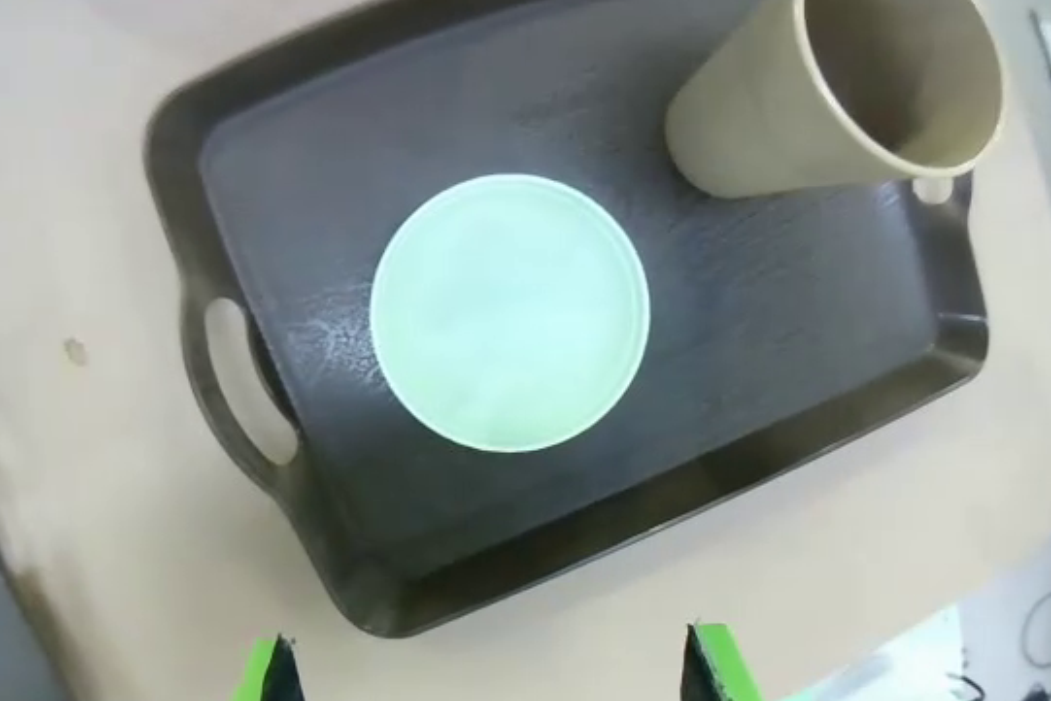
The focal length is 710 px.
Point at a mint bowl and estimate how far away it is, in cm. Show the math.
Location: (511, 313)
Edge pixels: (370, 314), (649, 314)
Apparent size = 649 − 370 = 279 px
Physical size ≈ 11.4 cm
Distance from the camera = focal length × physical size / apparent size = 710 × 11.4 / 279 = 29.0 cm
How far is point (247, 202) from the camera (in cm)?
30.2
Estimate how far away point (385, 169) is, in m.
0.308
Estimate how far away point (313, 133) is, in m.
0.300
